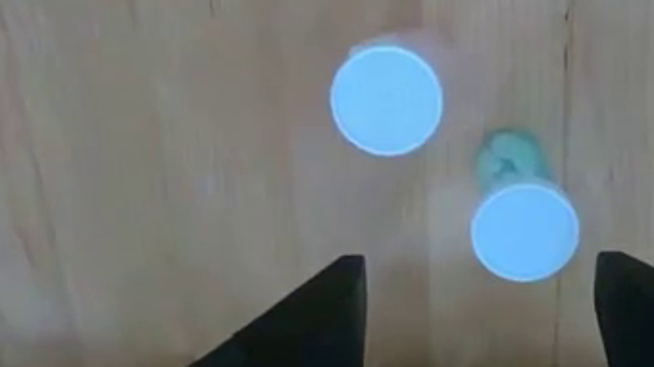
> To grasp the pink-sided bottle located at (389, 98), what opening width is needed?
0.026 meters, roughly.
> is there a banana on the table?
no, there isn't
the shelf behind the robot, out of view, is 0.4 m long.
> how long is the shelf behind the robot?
0.4 m
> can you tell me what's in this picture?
it's a view from above of two containers with round, light blue tops on a wooden surface, with black gripper fingers showing at the bottom.
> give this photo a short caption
round-topped containers on a wooden surface
